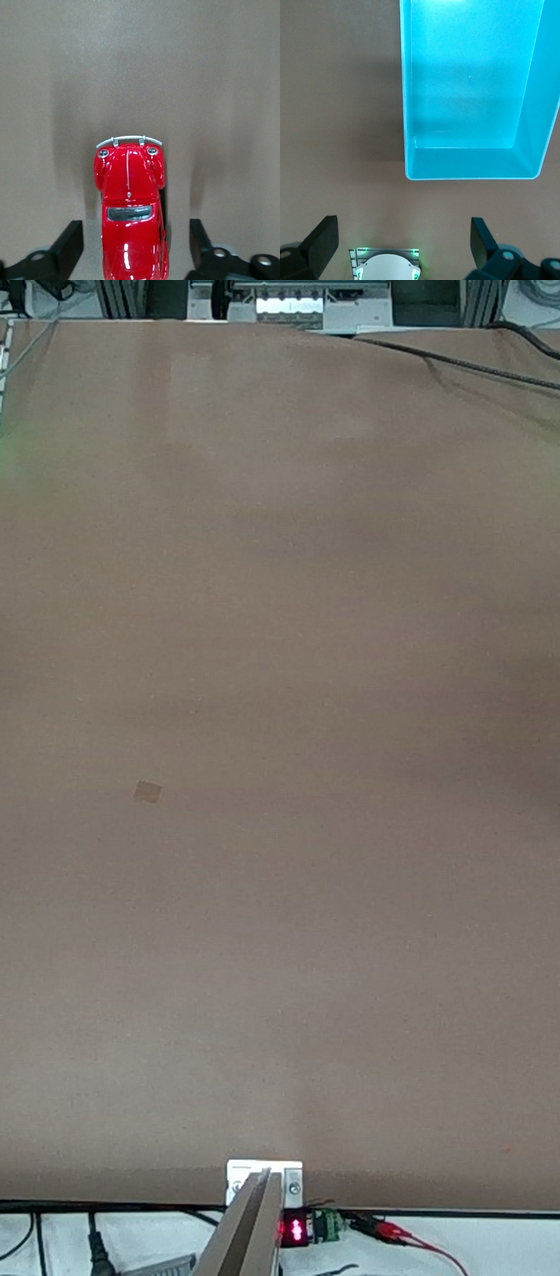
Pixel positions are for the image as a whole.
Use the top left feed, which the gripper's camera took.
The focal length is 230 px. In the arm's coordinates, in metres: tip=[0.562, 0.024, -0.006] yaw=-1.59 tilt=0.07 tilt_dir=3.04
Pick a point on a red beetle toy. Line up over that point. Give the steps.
Red beetle toy: pixel (131, 199)
Where the gripper would land: (136, 228)
Offset right in the image ≈ -0.001 m
Offset up in the image ≈ 0.033 m
Image right, in the arm's axes = (cos(yaw), sin(yaw)) = (cos(-1.59), sin(-1.59)) = (-0.019, -1.000)
Image up, in the arm's axes = (-sin(yaw), cos(yaw)) = (1.000, -0.019)
Move = offset right * image right + offset up * image up = -0.001 * (-0.019, -1.000) + 0.033 * (1.000, -0.019) = (0.033, 0.000) m
Goal = tip + move = (0.562, 0.024) + (0.033, 0.000) = (0.595, 0.024) m
Length of the move = sqrt(0.033^2 + 0.000^2) = 0.033 m
Lined up before the move (within 0.02 m)? 0.033 >= 0.02, so no
